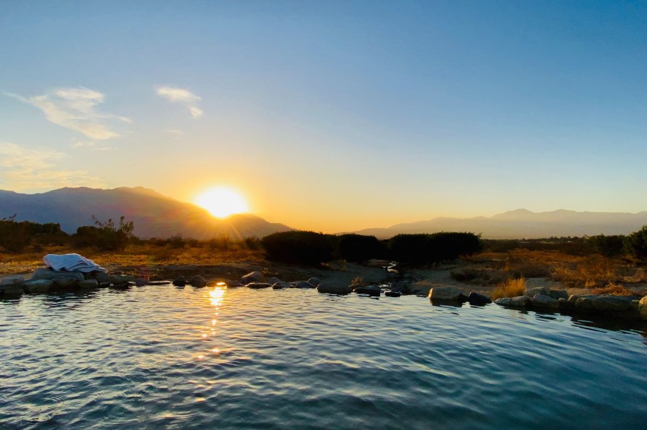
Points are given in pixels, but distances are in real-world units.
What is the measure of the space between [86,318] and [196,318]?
112 inches

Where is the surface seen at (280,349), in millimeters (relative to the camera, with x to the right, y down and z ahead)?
(-876, 2709, 7781)

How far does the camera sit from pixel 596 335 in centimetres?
983

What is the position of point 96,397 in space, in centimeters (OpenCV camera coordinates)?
(-313, 251, 530)

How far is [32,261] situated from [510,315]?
85.6 ft

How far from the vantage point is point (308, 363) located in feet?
22.7

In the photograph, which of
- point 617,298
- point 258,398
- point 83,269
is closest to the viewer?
point 258,398

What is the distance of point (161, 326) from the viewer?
9.48m

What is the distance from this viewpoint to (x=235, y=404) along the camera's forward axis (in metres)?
5.18

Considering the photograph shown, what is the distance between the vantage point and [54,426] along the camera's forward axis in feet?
14.8

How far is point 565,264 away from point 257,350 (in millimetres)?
24492

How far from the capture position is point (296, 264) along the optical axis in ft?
88.9

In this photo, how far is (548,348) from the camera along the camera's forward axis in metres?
8.41

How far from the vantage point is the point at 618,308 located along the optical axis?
1252 centimetres

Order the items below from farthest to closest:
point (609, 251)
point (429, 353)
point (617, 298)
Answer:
point (609, 251) > point (617, 298) > point (429, 353)

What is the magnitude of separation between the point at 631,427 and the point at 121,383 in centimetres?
698

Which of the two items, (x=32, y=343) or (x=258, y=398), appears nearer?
(x=258, y=398)

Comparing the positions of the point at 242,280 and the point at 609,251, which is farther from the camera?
the point at 609,251

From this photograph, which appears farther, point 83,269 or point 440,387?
point 83,269

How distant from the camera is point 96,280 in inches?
679

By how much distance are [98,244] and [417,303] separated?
101ft

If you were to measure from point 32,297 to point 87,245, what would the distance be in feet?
83.3

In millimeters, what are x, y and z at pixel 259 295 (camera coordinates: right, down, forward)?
(-2578, 3214, 15430)
